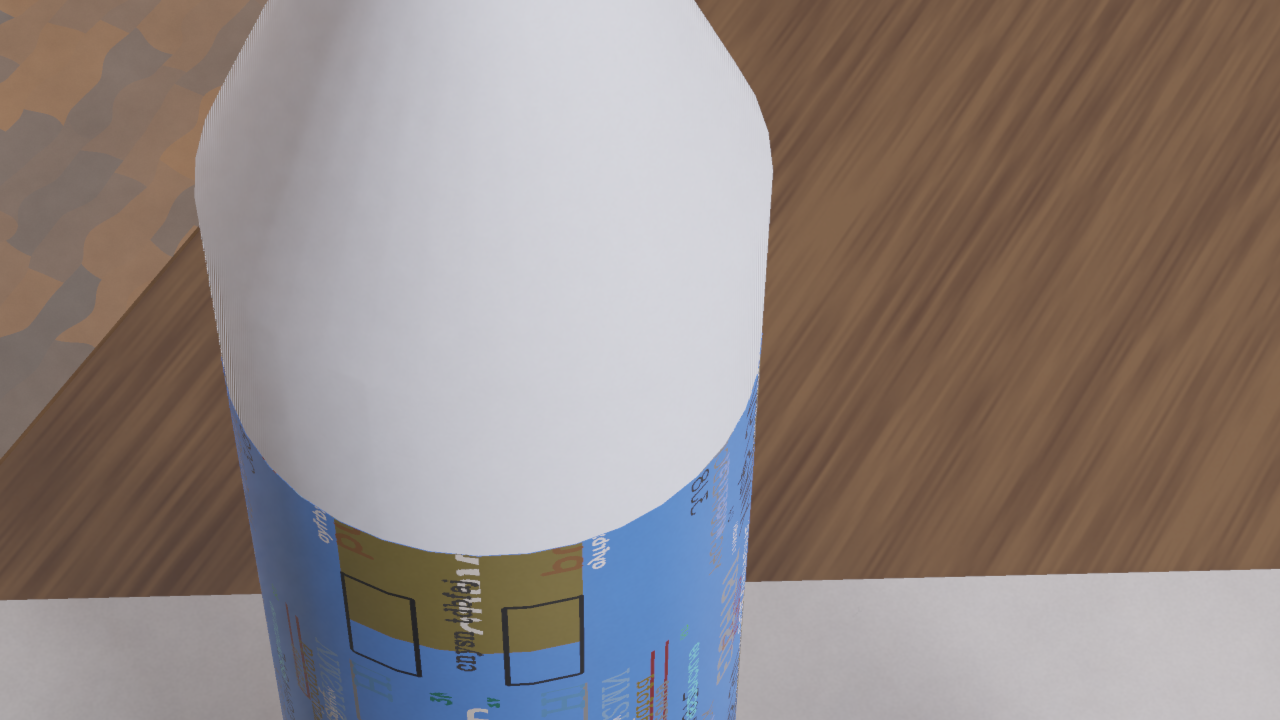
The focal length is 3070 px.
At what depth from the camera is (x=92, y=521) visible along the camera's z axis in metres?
0.592

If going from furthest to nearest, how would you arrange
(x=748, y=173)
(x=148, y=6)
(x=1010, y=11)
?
(x=148, y=6)
(x=1010, y=11)
(x=748, y=173)

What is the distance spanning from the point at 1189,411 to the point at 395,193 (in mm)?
280

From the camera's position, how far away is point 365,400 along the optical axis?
38.6cm

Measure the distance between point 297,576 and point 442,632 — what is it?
0.96 inches

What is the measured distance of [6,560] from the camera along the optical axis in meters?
0.587

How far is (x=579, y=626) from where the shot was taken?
16.88 inches

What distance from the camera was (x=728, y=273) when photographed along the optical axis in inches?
15.39

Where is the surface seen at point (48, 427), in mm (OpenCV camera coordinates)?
(-117, 13, 605)

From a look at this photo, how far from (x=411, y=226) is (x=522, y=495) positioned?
4.6 centimetres

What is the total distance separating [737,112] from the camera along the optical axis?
1.292 ft

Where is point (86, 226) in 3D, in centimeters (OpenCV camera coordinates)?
(-33.1, -8.0, 183.4)

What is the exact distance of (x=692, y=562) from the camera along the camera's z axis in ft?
1.428

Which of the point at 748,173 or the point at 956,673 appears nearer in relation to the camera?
the point at 748,173

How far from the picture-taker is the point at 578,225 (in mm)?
372

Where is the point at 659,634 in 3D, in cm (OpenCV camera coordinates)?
(0.3, 4.0, 44.3)

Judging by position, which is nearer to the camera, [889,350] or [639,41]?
[639,41]

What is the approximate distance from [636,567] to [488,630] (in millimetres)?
22

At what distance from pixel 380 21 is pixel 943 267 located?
28.9 cm

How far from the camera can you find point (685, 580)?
437 mm

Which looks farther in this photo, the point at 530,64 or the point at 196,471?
the point at 196,471

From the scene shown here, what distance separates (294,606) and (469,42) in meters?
0.119

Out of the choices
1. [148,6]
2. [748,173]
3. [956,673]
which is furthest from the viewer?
[148,6]
